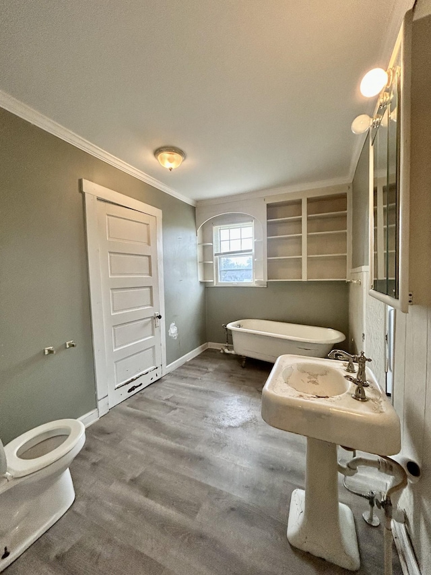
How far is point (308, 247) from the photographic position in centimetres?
335

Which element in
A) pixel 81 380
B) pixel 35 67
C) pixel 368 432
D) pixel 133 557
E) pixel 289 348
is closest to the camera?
pixel 368 432

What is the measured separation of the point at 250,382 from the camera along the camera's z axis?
2.80m

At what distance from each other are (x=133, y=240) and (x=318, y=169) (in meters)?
2.36

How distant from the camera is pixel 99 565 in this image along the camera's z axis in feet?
3.38

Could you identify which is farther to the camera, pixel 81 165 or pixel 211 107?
pixel 81 165

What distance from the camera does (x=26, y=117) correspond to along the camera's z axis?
159cm

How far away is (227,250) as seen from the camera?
3904 mm

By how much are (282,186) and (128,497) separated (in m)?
3.64

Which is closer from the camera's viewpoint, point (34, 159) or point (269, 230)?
point (34, 159)

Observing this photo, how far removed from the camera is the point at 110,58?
1234 mm

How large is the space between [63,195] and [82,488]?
84.4 inches

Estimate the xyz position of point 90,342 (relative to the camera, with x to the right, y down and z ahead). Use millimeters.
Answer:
(-1169, 510, 2072)

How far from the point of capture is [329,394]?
120 centimetres

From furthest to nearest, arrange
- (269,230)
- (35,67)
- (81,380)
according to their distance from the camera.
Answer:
(269,230), (81,380), (35,67)

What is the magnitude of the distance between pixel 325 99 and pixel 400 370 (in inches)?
71.9

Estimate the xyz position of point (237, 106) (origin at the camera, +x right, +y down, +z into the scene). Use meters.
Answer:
(0.16, -1.31, 1.61)

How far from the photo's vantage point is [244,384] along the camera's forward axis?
274 centimetres

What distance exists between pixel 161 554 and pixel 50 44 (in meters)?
2.63

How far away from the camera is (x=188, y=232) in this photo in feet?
11.8

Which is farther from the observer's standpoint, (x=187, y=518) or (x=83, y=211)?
(x=83, y=211)

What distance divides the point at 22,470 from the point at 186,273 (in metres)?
2.72

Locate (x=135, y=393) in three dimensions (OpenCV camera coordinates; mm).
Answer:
(-923, 1223, 2562)
